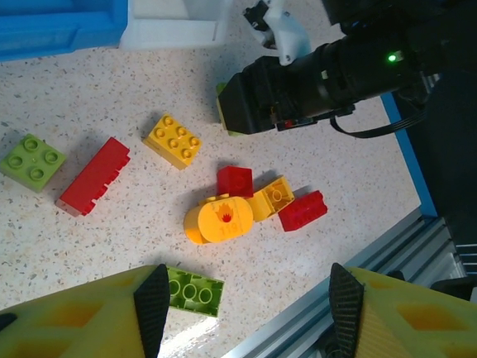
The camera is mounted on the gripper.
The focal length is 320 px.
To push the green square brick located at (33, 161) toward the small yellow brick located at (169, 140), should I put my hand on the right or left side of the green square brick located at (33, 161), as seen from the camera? left
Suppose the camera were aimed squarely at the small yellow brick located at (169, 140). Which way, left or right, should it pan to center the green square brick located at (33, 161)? left
